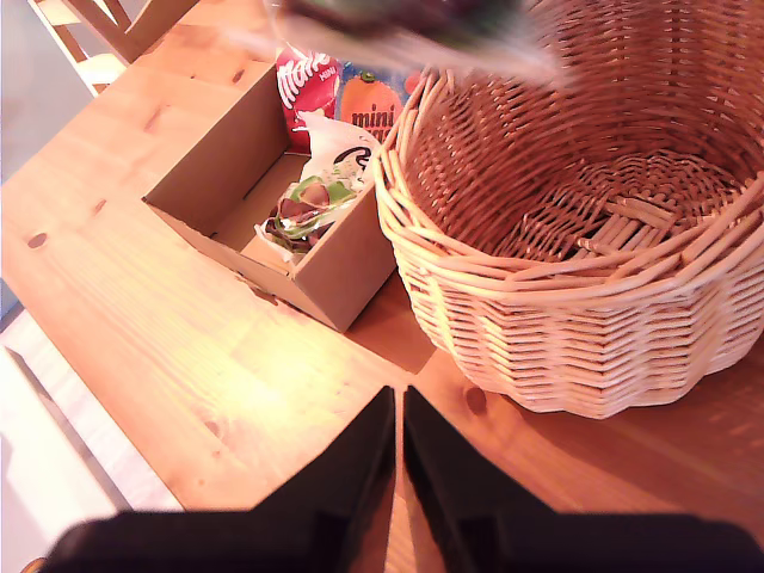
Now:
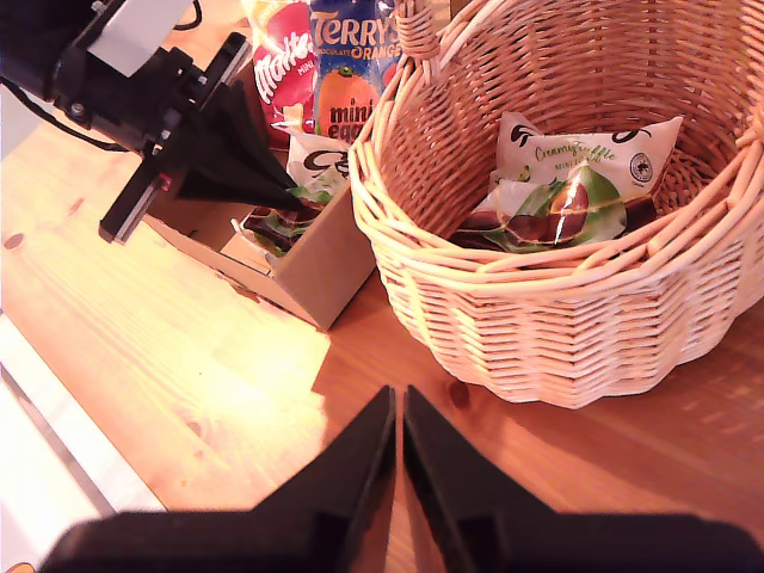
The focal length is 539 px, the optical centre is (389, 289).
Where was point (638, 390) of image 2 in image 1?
[665, 401]
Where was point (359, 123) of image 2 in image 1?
[380, 128]
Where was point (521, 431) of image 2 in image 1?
[540, 440]
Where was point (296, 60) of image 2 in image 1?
[319, 66]
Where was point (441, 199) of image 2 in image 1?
[462, 207]
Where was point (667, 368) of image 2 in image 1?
[696, 378]
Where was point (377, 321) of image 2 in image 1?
[395, 326]
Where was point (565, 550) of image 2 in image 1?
on the gripper
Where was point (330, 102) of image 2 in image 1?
[351, 107]
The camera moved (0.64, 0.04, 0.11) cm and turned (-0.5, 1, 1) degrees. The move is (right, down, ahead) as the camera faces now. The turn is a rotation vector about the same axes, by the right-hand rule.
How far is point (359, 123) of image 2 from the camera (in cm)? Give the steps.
Same point in image 1: (380, 128)
Lens distortion: small
Without the rotation = (380, 128) rotated by (0.5, -1, -1) degrees = (368, 123)
Shift in x = 368 − 359 = 9 px, too small to triangulate
Depth ≈ 39.4 cm
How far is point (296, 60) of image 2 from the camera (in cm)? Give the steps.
Same point in image 1: (319, 66)
Lens distortion: small
Without the rotation = (319, 66) rotated by (0.5, -1, -1) degrees = (305, 61)
Shift in x = 305 − 296 = 9 px, too small to triangulate
Depth ≈ 42.4 cm
